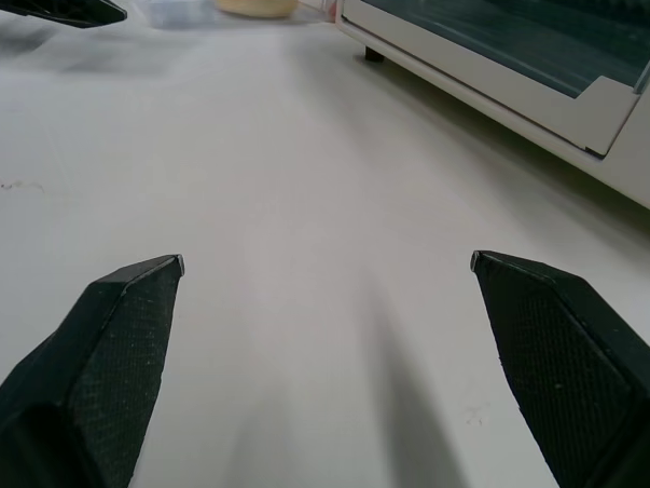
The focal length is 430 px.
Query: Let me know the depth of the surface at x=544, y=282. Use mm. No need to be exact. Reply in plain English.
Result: About 76 mm from the camera.
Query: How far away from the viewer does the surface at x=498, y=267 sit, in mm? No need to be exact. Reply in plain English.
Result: It's roughly 93 mm from the lens.
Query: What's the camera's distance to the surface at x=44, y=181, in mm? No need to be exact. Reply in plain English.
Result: Maybe 195 mm.
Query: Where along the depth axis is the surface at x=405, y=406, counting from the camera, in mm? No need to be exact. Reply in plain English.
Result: The surface at x=405, y=406 sits about 121 mm away.
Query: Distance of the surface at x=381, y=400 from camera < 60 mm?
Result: nope
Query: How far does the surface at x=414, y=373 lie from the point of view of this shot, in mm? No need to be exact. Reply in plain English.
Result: About 130 mm.
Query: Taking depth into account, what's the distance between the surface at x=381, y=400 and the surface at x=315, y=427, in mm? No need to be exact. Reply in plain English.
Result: I get 21 mm.
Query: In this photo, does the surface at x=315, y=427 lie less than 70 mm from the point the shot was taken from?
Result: nope
